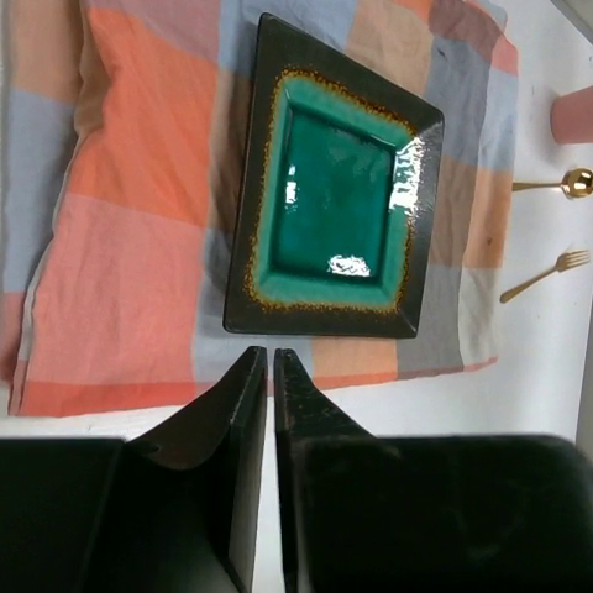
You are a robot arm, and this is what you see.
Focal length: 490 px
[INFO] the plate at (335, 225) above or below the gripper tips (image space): Above
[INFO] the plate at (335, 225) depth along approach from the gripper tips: 20.7cm
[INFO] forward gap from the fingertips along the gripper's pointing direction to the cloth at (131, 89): 18.0cm
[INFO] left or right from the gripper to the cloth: Left
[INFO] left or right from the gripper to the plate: Right
